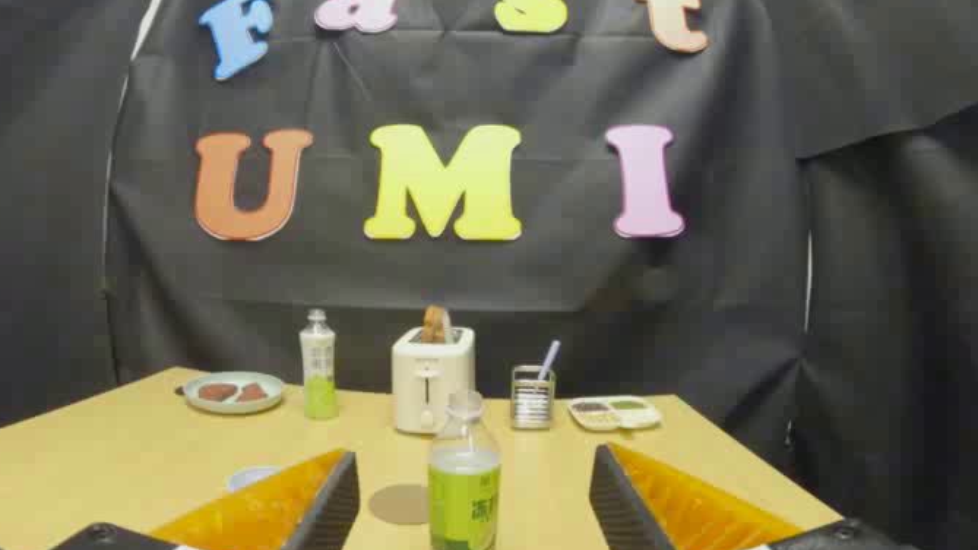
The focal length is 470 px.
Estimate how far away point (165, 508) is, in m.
0.35
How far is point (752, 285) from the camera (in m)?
0.98
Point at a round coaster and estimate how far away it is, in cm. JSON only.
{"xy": [398, 502], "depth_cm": 46.6}
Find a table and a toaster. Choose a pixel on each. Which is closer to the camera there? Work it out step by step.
Table: pixel (117, 458), depth ≈ 42.7 cm
Toaster: pixel (431, 379), depth ≈ 70.0 cm
Compare the depths: 42.7 < 70.0
Answer: table
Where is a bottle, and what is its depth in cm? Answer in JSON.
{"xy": [464, 489], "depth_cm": 32.9}
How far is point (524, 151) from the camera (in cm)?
102.6
